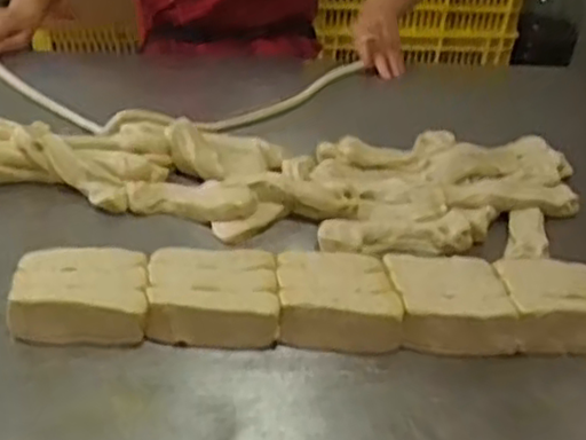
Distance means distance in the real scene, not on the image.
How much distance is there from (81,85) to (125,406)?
0.76 m

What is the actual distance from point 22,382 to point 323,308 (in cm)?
26.0

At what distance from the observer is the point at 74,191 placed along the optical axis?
2.926ft

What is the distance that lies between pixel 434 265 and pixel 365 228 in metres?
0.10

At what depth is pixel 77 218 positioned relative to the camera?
87.0cm

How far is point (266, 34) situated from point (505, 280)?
29.32 inches

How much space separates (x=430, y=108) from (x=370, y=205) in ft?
4.22

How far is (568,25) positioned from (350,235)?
1727mm

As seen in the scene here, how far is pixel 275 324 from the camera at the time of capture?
2.283 ft

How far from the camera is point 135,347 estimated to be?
695 mm

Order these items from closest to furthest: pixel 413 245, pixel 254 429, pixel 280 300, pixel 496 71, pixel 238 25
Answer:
1. pixel 254 429
2. pixel 280 300
3. pixel 413 245
4. pixel 238 25
5. pixel 496 71

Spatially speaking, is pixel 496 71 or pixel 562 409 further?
pixel 496 71

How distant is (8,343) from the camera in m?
0.68

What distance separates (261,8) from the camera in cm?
132.4

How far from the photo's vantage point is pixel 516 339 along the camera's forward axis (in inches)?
28.40

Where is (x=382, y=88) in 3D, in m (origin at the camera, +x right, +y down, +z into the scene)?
(0.236, -0.345, 2.109)

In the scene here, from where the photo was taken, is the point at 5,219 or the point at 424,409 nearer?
the point at 424,409

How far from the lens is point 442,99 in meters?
2.12

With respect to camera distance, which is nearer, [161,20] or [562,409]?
[562,409]

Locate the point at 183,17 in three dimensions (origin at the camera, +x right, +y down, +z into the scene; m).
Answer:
(-0.182, -0.336, 1.323)

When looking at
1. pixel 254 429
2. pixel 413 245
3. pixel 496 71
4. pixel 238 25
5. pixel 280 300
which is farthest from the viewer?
pixel 496 71

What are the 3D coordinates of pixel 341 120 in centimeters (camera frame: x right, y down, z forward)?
(12.8, -26.0, 210.2)

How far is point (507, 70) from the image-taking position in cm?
203.4
